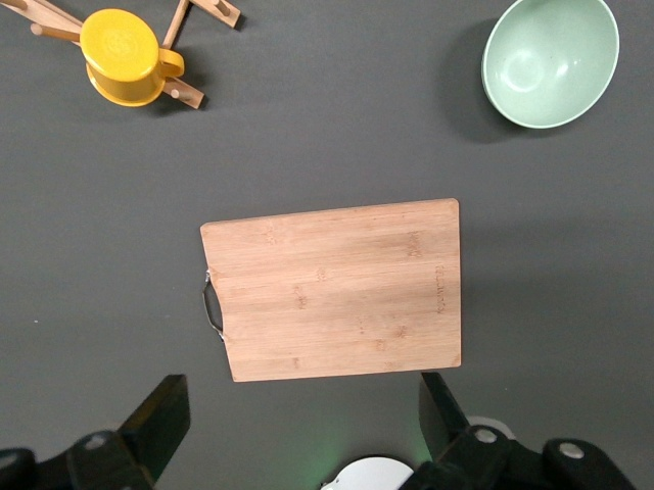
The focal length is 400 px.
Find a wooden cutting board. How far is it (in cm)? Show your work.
Position in the image: (339, 291)
Opposite edges: (221, 304), (459, 282)
Span in pixels = √((459 - 221)² + (304 - 282)²) = 239 px
Physical span ≈ 32.2 cm
Distance = focal length · physical span / span in pixels = 400 · 32.2 / 239 = 53.9 cm
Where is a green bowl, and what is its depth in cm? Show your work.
Position in the image: (550, 53)
Opposite edges: (482, 64), (616, 64)
Span in pixels = 616 - 482 = 134 px
Physical span ≈ 13.3 cm
Distance = focal length · physical span / span in pixels = 400 · 13.3 / 134 = 39.7 cm
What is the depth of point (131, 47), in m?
0.373
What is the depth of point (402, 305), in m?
0.533
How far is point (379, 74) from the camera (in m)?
0.462
